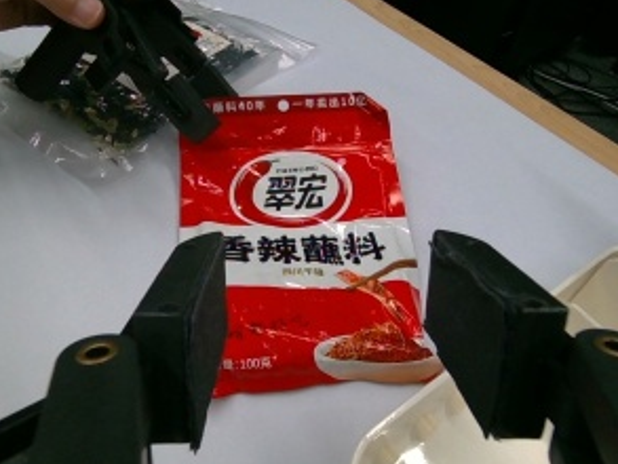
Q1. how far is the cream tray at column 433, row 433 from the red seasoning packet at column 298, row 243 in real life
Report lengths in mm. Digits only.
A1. 136

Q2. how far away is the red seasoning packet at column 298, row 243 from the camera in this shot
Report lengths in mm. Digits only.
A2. 302

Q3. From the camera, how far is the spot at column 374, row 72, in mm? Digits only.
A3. 460

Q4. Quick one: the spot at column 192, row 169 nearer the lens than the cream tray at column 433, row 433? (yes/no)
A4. No.

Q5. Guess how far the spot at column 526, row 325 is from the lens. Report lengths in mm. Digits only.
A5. 70

